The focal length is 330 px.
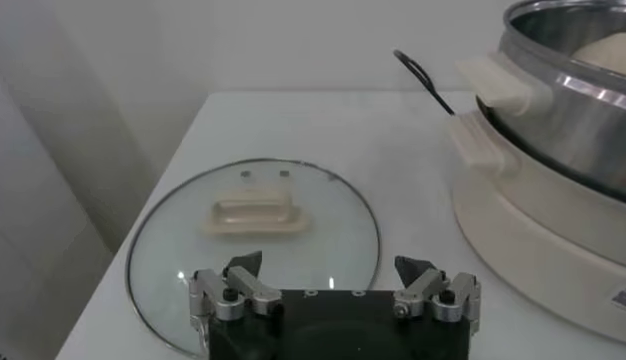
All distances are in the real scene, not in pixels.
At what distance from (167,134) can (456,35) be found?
612mm

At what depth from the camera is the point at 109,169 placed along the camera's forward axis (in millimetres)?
779

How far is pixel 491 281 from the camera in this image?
33.5 cm

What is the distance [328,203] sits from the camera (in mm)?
414

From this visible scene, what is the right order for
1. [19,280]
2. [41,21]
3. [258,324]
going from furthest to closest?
[41,21] → [19,280] → [258,324]

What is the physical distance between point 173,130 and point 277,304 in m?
0.652

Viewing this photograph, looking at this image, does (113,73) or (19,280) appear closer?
(19,280)

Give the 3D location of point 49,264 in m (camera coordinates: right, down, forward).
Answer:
(-0.477, 0.153, 0.587)

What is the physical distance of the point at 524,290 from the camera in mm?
310

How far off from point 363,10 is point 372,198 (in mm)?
340

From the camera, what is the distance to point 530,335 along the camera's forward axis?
29.4 centimetres

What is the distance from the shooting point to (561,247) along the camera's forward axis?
26.7 cm

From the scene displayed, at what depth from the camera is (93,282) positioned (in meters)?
0.697

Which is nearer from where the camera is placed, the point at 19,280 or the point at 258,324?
the point at 258,324

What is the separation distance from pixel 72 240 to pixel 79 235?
0.020 m

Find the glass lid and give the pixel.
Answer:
(253,241)

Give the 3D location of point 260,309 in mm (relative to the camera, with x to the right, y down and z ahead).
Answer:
(-24, 58, 147)

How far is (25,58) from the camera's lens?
61.4 centimetres
